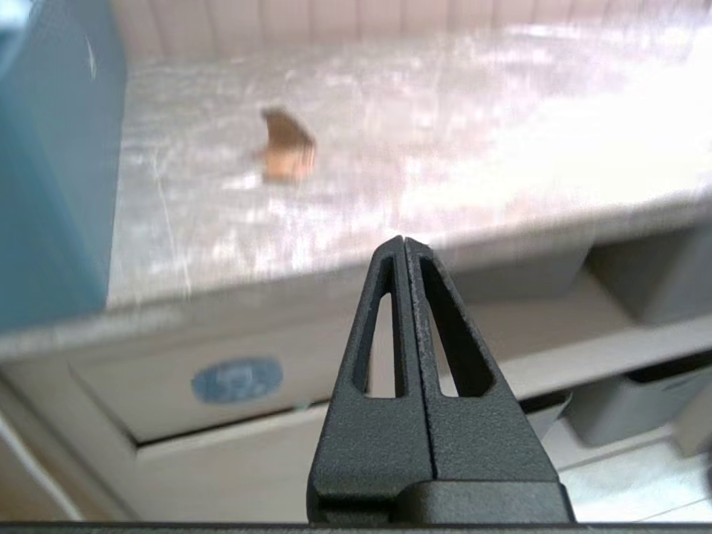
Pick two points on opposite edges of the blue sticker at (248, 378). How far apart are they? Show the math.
Actual size ≈ 9.9 cm
Edge pixels: (192, 389), (281, 373)
Size in the image = √((281 - 192)² + (389 - 373)²) = 90 px
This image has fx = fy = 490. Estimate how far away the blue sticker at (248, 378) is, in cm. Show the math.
Distance = focal length · actual size / size in the image = 490 · 9.9 / 90 = 53.9 cm
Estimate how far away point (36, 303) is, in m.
0.335
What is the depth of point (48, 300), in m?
0.337
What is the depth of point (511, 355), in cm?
85.0
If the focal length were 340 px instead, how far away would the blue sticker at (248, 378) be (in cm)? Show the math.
Distance = focal length · actual size / size in the image = 340 · 9.9 / 90 = 37.4 cm
